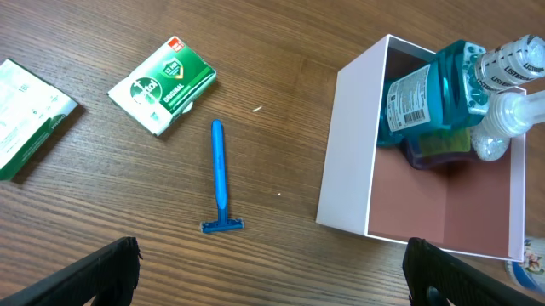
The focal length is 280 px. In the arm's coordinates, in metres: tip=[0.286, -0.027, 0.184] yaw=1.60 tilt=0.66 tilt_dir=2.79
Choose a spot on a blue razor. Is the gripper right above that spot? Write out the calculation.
Blue razor: pixel (226, 224)
Spot straight below the gripper: (216, 213)
Offset right in the picture ≈ 0.009 m
Offset up in the picture ≈ -0.011 m
Picture right, in the arm's axes = (cos(yaw), sin(yaw)) = (cos(1.60), sin(1.60)) = (-0.029, 1.000)
Picture up, in the arm's axes = (-sin(yaw), cos(yaw)) = (-1.000, -0.029)
Move = offset right · picture right + offset up · picture up = 0.009 · (-0.029, 1.000) + (-0.011) · (-1.000, -0.029) = (0.011, 0.009) m
Target = tip + move = (0.286, -0.027) + (0.011, 0.009) = (0.297, -0.018) m
Length of the move = √(0.011² + 0.009²) = 0.014 m
Lined up (within 0.02 m)? 0.014 < 0.02, so yes
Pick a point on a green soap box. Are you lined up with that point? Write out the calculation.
Green soap box: pixel (156, 93)
Spot straight below the gripper: (216, 213)
Offset right in the picture ≈ -0.063 m
Offset up in the picture ≈ 0.110 m
Picture right, in the arm's axes = (cos(yaw), sin(yaw)) = (cos(1.60), sin(1.60)) = (-0.029, 1.000)
Picture up, in the arm's axes = (-sin(yaw), cos(yaw)) = (-1.000, -0.029)
Move = offset right · picture right + offset up · picture up = -0.063 · (-0.029, 1.000) + 0.110 · (-1.000, -0.029) = (-0.108, -0.066) m
Target = tip + move = (0.286, -0.027) + (-0.108, -0.066) = (0.178, -0.093) m
Length of the move = √((-0.108)² + (-0.066)²) = 0.127 m
Lined up (within 0.02 m)? 0.127 ≥ 0.02, so no
